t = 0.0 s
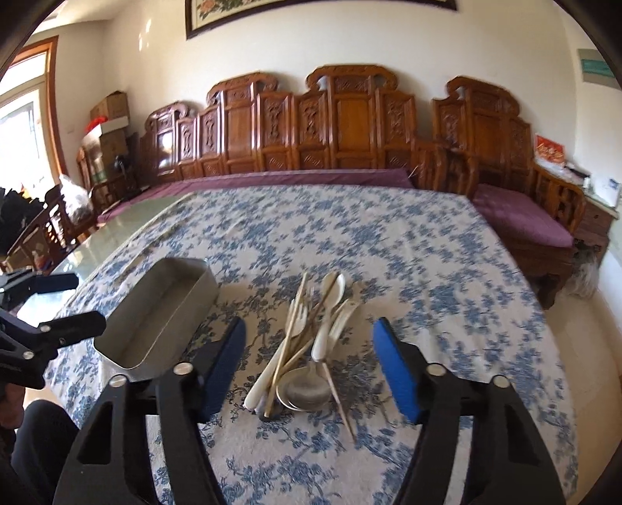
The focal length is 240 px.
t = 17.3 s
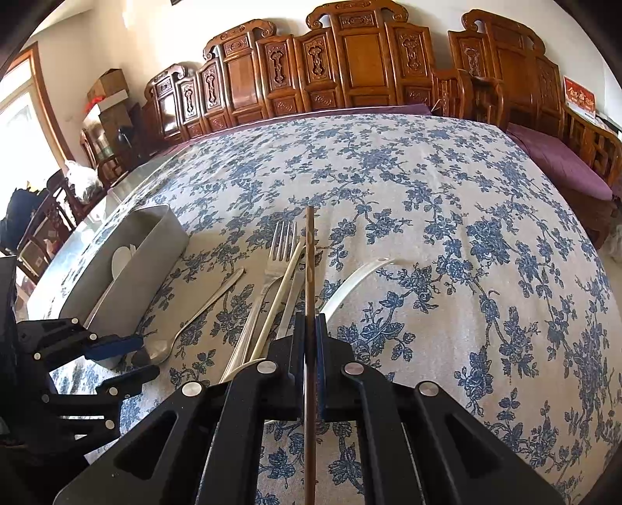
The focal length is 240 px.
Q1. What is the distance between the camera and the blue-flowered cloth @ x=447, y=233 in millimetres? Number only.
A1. 203

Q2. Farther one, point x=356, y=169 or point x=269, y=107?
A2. point x=269, y=107

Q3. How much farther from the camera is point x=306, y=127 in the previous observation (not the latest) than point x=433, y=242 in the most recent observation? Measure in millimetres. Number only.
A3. 1015

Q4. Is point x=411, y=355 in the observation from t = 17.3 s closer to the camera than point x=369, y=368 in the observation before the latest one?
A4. yes

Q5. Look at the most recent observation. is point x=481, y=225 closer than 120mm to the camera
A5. no

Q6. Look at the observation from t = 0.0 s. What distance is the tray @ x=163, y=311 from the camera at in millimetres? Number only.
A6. 330

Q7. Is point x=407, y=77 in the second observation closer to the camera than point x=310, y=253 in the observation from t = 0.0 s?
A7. no

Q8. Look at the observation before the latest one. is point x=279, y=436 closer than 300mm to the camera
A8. yes

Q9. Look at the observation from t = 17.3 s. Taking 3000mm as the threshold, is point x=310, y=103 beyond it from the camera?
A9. no

